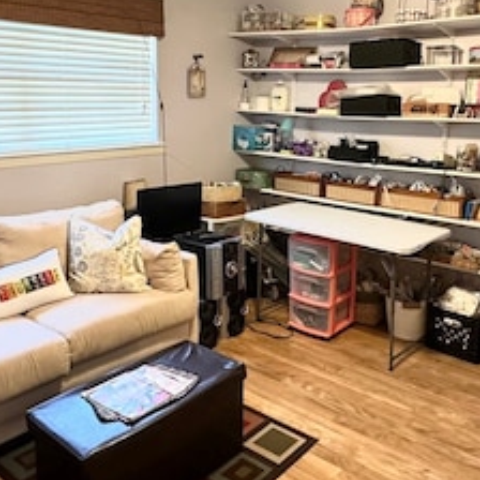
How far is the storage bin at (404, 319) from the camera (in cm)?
338.5
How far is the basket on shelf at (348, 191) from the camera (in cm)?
377.9
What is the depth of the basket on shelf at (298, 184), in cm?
408.0
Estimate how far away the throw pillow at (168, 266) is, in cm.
294.3
